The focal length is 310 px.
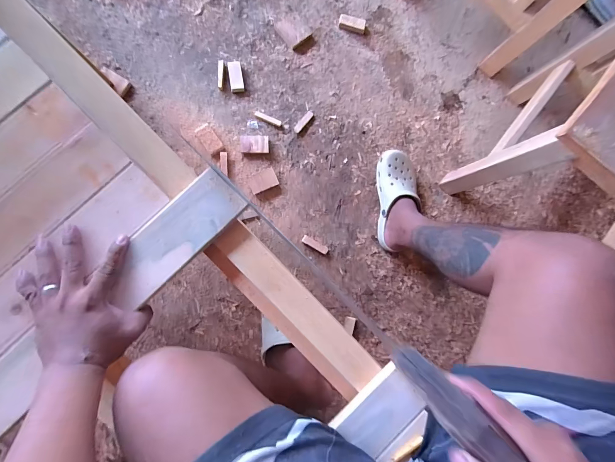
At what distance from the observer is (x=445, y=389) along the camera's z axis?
0.23 metres

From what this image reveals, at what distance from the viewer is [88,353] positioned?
0.36m

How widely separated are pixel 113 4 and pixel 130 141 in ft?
2.33

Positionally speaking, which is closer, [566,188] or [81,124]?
[81,124]

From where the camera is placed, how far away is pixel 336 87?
89.6cm

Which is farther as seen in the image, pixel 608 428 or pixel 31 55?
pixel 31 55

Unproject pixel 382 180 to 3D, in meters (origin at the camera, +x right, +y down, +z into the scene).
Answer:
(0.205, -0.137, 0.841)

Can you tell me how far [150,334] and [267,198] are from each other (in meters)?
0.46

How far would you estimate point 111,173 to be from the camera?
16.44 inches

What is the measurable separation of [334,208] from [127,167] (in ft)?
1.80

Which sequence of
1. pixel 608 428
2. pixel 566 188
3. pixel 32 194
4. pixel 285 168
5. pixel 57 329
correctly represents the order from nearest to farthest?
1. pixel 608 428
2. pixel 57 329
3. pixel 32 194
4. pixel 285 168
5. pixel 566 188

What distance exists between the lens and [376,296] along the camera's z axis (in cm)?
86.5

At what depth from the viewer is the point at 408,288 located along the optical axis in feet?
2.92

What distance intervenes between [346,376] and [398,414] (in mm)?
87

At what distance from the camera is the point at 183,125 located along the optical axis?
836mm

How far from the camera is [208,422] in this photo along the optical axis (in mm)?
365

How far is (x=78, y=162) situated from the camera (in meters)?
0.41

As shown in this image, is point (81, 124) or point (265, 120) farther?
point (265, 120)

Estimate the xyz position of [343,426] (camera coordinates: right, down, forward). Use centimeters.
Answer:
(5.0, 27.1, 42.9)

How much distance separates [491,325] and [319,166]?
59.6cm

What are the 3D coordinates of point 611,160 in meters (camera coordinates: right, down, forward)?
(0.448, -0.103, 0.457)

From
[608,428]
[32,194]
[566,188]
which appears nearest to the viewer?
[608,428]

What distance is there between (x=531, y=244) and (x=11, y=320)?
0.68 metres
